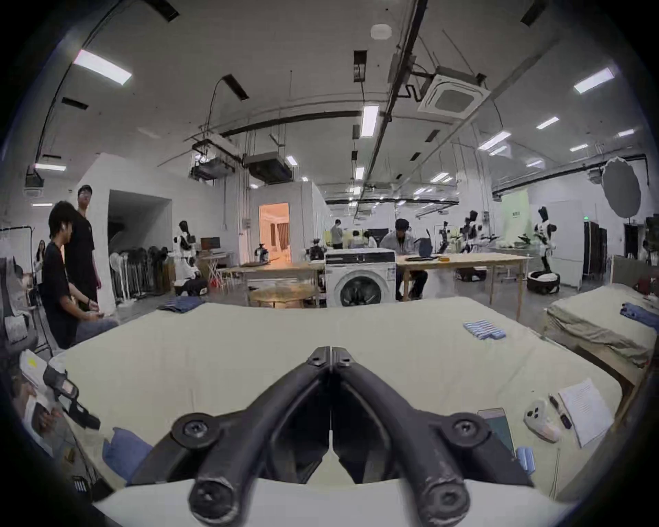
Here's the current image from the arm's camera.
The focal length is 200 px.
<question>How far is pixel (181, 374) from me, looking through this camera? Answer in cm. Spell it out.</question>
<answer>forty-three centimetres</answer>
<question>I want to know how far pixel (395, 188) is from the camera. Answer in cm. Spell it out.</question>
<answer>eight hundred thirty-four centimetres</answer>
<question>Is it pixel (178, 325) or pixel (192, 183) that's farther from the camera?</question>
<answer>pixel (192, 183)</answer>
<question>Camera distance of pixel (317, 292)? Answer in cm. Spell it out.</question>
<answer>one hundred ninety-six centimetres</answer>
